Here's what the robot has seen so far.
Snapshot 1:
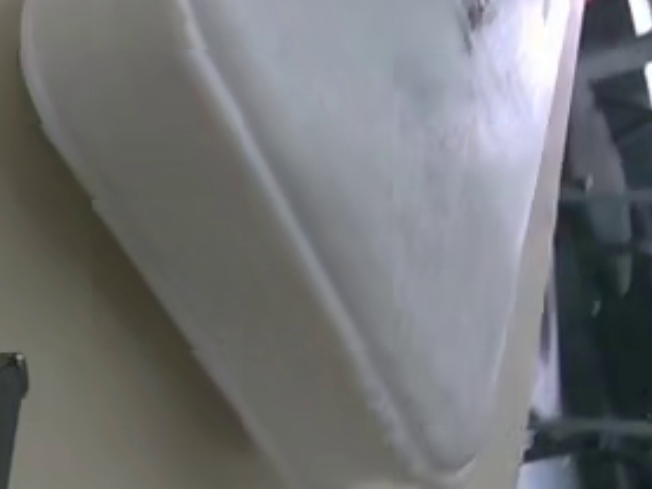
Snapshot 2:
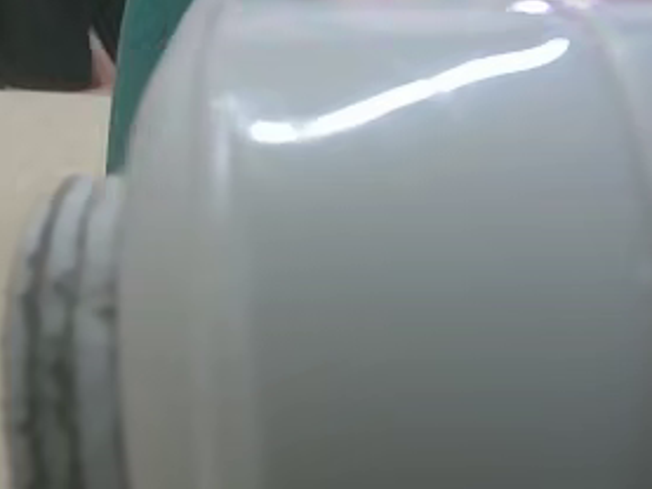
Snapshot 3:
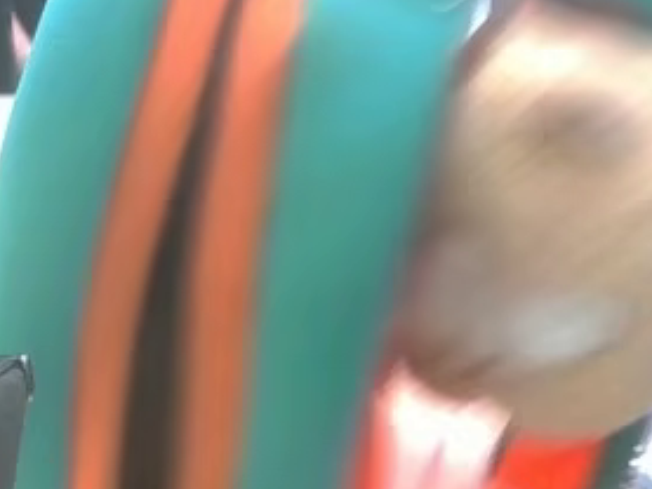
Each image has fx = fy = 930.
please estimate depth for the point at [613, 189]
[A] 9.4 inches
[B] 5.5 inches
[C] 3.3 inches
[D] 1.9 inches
[B]
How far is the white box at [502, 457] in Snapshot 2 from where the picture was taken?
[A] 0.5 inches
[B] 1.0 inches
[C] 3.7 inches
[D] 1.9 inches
[D]
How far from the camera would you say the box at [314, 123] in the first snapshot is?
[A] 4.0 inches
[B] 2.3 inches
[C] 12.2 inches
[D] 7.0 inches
[A]
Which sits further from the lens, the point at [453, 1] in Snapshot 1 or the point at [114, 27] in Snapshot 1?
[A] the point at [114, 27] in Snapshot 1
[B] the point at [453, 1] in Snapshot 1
[B]
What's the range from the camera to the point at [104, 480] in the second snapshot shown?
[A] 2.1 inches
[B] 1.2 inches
[A]
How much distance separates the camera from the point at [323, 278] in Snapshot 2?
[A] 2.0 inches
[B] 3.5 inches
[A]
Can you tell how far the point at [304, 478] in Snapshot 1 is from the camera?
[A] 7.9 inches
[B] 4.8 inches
[B]
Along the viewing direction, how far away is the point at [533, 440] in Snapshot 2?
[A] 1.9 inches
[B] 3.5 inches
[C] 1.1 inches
[A]
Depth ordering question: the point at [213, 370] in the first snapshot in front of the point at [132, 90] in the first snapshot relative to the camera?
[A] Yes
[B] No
[B]
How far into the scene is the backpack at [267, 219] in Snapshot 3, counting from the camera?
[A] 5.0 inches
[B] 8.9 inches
[A]
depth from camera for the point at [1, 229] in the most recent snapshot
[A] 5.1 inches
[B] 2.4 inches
[A]
